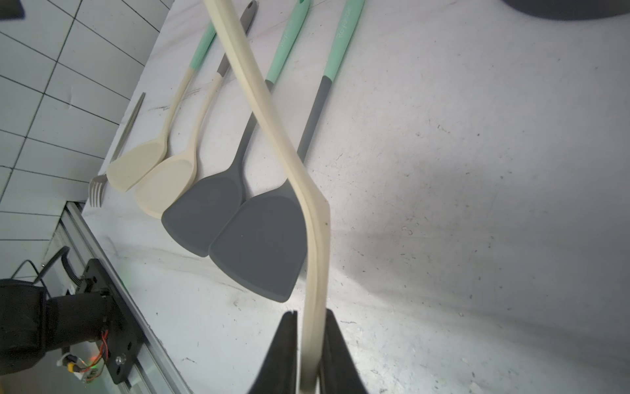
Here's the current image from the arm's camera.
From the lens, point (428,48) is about 200mm away.
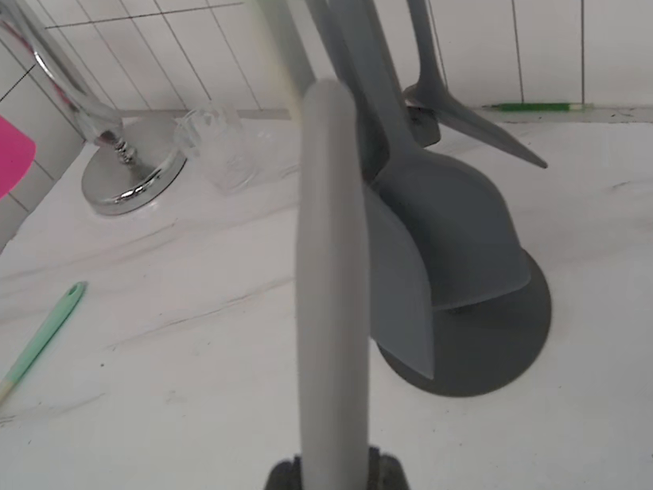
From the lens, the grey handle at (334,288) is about 76mm away.
